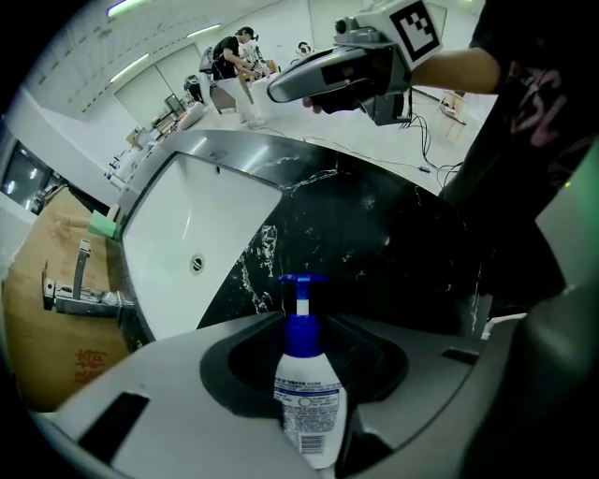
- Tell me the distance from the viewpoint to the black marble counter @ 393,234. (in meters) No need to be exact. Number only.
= 0.13
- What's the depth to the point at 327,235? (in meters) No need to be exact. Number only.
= 0.14
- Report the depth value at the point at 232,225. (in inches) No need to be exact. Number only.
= 12
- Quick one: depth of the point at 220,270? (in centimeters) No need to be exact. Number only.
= 31
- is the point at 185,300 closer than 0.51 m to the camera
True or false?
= true
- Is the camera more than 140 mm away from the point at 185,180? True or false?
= true
